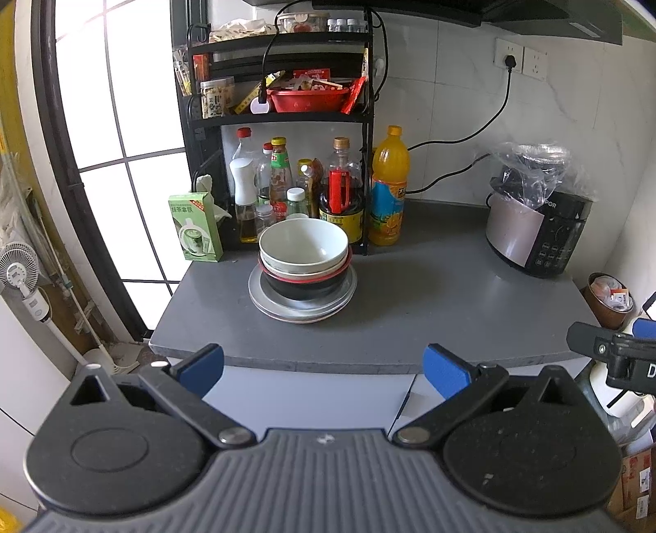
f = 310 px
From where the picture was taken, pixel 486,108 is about 64.5 centimetres away.
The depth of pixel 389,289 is 62.2 centimetres.
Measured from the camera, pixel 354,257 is 70.1 centimetres away.
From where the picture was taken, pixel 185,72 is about 52.8 centimetres away.
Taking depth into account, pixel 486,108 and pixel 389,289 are 56.1 centimetres apart.
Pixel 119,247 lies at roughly 101.2 centimetres from the camera.
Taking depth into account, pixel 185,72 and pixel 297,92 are 28.2 centimetres apart.
